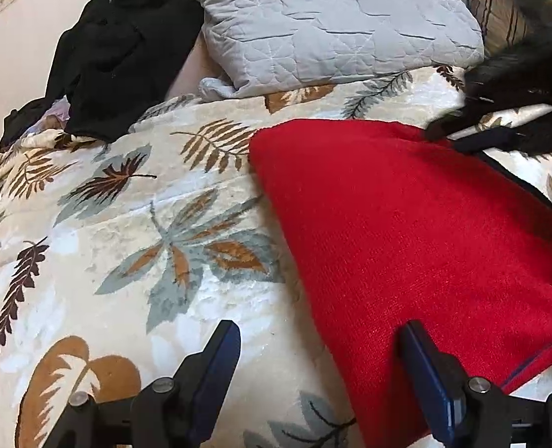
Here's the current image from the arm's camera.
> From the leaf-patterned blanket at 131,253, how far is the grey quilted pillow at 330,10? (in centimeters)
46.9 centimetres
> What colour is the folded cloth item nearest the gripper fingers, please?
The folded cloth item is red.
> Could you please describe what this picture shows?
A folded red cloth item lies on a leaf-patterned cover near dark gripper fingers, with a black cloth and a pale quilted item behind it.
> How far is the leaf-patterned blanket at 131,253 from me, looking through this camera? (in centimeters)
25.3 centimetres
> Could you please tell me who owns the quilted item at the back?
Sorry, I can't tell.
